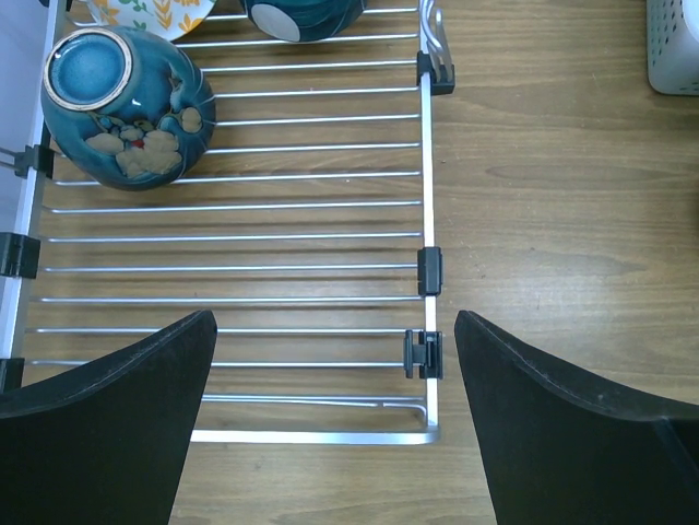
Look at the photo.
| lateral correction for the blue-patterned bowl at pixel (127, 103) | 0.143 meters to the left |
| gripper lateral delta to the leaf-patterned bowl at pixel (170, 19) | 0.140 meters to the left |
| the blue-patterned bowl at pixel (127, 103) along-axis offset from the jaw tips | 0.182 meters |
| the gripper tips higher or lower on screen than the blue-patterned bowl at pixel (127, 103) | lower |
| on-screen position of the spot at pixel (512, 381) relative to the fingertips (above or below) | below |
